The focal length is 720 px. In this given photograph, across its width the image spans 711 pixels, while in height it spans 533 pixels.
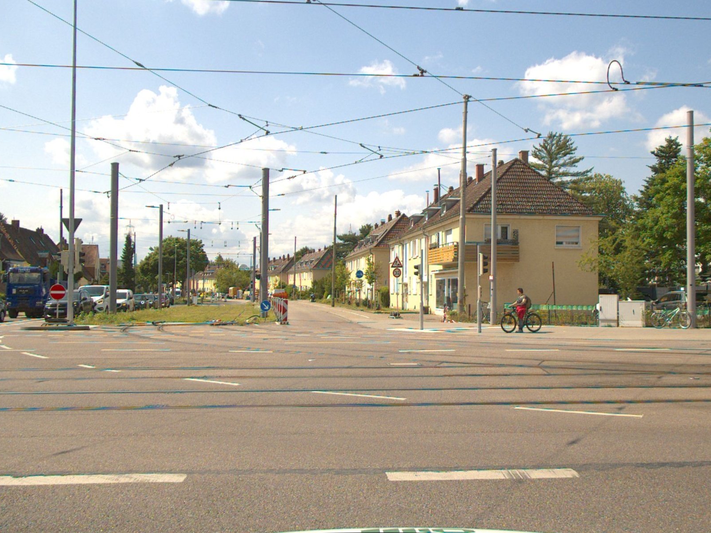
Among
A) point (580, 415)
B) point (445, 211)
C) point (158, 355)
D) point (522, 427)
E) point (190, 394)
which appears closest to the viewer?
point (522, 427)

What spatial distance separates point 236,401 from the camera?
375 inches

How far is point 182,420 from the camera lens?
8.00 metres

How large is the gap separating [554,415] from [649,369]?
5.68 meters

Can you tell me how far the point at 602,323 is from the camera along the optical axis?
106 ft

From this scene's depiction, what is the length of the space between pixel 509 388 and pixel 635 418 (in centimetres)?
266

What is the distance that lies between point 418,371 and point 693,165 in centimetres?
2285

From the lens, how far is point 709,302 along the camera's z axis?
101ft

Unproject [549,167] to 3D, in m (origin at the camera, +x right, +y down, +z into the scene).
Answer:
(19.99, -9.74, 73.18)

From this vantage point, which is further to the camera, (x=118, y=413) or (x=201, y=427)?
(x=118, y=413)

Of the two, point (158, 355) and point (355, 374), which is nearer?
point (355, 374)

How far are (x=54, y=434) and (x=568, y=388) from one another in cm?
692

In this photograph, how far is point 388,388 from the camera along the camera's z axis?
10.7 m

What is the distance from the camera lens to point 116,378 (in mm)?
12098

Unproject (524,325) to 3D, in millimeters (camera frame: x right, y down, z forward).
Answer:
(6940, 2314, 29326)

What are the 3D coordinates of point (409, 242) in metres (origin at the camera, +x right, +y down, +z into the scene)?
(4.68, -2.00, 62.53)

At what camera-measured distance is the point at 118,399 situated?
384 inches

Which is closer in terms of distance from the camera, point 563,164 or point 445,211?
point 445,211

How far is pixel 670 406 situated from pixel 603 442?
2.77m

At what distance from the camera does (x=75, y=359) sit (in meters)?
14.9

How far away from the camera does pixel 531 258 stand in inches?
1788

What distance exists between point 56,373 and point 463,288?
2927cm

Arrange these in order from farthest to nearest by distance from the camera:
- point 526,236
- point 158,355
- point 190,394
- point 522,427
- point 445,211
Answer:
point 445,211
point 526,236
point 158,355
point 190,394
point 522,427
